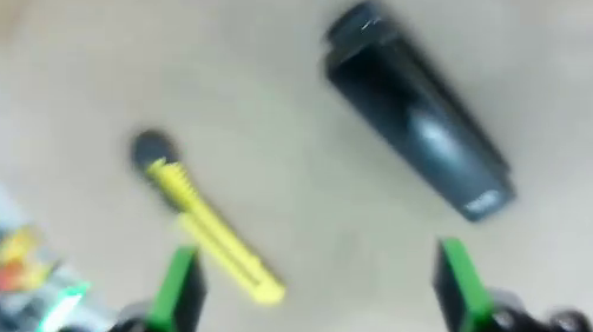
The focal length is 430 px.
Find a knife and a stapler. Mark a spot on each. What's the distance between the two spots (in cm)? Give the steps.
Knife: pixel (210, 226), depth: about 27.2 cm
Stapler: pixel (416, 111), depth: about 16.8 cm
Offset in the image plane: about 13.1 cm
Depth offset = 27.2 - 16.8 = 10.4 cm
Total distance = sqrt(offset in the image plane^2 + depth offset^2) = sqrt(13.1^2 + 10.4^2) = 16.7 cm
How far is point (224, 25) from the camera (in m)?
0.222
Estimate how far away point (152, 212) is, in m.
0.292
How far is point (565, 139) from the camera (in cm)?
20.6
